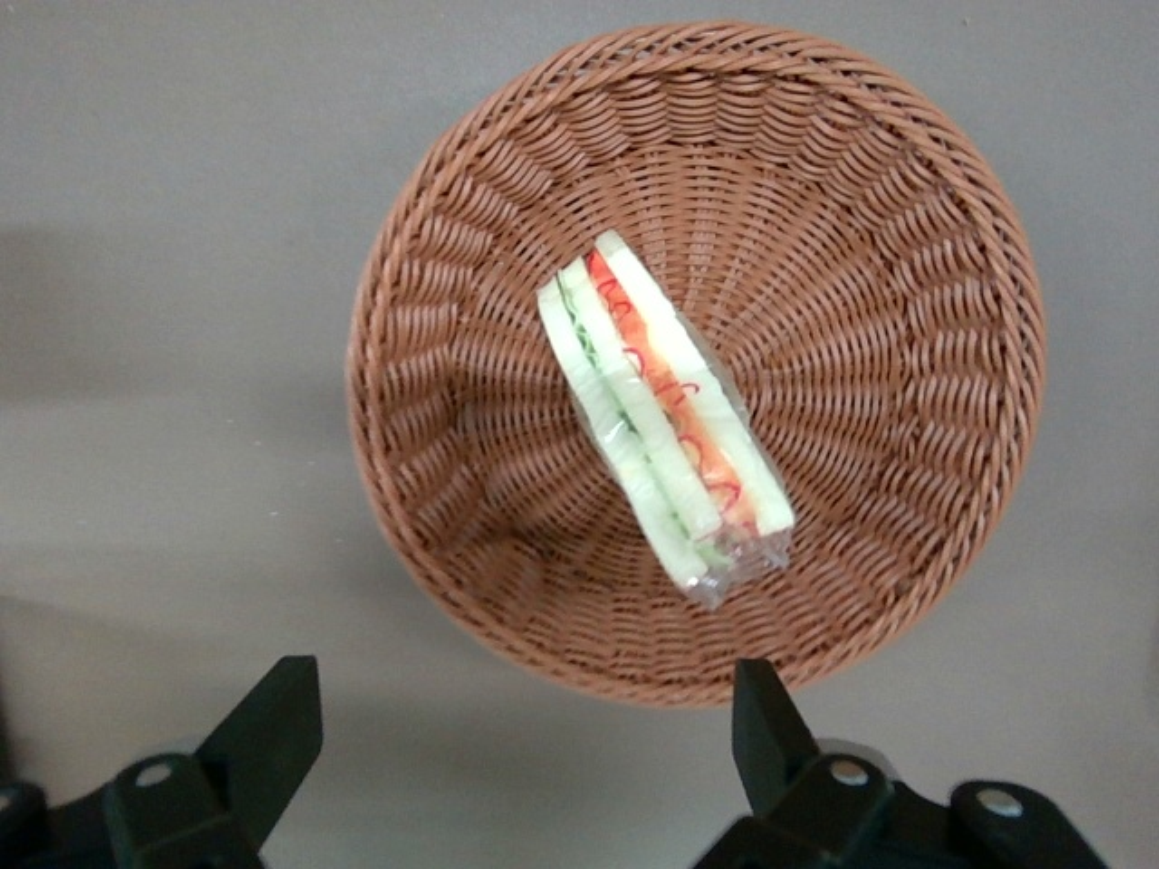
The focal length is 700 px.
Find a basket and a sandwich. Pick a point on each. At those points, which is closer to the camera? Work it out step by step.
Basket: pixel (453, 326), depth ≈ 33.1 cm
Sandwich: pixel (660, 417), depth ≈ 24.9 cm
Comparison: 24.9 < 33.1
Answer: sandwich
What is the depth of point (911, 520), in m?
0.33
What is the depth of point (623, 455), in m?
0.26
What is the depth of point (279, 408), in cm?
35.6
